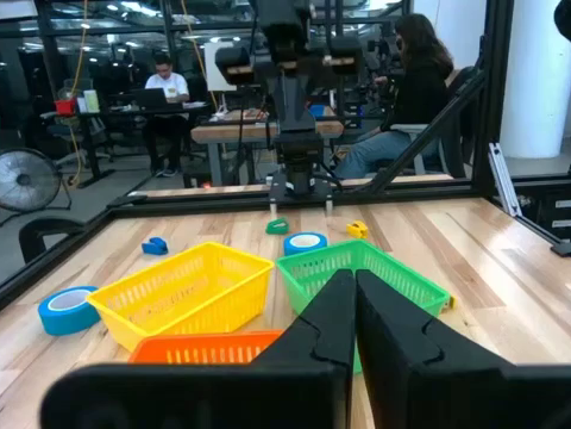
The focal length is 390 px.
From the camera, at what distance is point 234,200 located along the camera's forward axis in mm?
770

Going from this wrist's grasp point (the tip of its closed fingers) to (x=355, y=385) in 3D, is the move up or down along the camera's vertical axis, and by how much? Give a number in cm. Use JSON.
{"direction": "down", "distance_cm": 12.3}

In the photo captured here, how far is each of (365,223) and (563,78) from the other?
3.610 m

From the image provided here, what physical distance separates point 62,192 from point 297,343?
4.248 meters

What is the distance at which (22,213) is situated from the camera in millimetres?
3415

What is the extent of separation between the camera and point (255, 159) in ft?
9.597

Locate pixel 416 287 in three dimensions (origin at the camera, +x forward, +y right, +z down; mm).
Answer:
(367, 129, 72)

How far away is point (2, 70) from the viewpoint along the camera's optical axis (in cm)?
412.7

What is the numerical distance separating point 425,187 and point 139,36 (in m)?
4.068

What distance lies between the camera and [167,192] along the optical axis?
2.918 ft

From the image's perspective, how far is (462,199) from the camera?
28.60 inches

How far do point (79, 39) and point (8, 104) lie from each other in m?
1.018

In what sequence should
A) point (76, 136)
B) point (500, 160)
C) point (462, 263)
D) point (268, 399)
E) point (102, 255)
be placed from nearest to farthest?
1. point (268, 399)
2. point (462, 263)
3. point (102, 255)
4. point (500, 160)
5. point (76, 136)

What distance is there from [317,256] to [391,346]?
36.9 cm

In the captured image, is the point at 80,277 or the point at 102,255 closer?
the point at 80,277

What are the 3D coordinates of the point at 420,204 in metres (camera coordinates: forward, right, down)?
(0.722, 0.260, -0.019)

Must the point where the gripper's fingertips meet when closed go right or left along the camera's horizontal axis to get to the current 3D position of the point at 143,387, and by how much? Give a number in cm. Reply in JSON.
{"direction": "left", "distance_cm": 3.3}

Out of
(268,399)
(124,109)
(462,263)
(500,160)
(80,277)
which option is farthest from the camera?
(124,109)

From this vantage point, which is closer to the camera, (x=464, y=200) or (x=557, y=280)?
(x=557, y=280)

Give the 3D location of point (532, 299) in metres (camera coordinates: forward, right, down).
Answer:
(0.402, 0.274, 0.095)

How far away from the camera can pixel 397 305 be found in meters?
0.079

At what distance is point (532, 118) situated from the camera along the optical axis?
330.4cm

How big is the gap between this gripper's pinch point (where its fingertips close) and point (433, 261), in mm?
437

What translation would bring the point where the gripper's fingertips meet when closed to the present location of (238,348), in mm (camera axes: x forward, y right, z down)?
(192, -56, 83)

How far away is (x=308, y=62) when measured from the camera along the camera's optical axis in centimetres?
50.2
